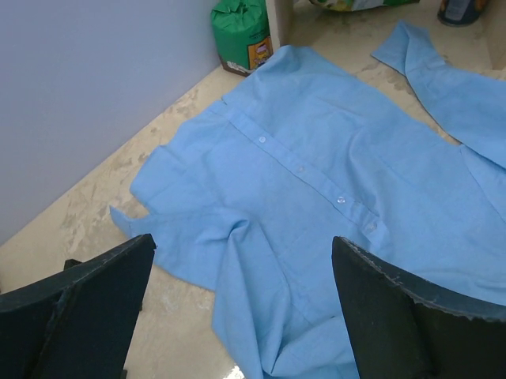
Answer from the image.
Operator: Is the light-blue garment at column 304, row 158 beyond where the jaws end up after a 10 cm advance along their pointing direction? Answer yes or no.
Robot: Yes.
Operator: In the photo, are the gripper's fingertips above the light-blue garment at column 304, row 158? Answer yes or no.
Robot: No.
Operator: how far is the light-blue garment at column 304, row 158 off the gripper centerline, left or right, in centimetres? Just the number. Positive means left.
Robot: -8.8
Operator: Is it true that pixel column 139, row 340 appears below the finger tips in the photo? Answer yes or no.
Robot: Yes.
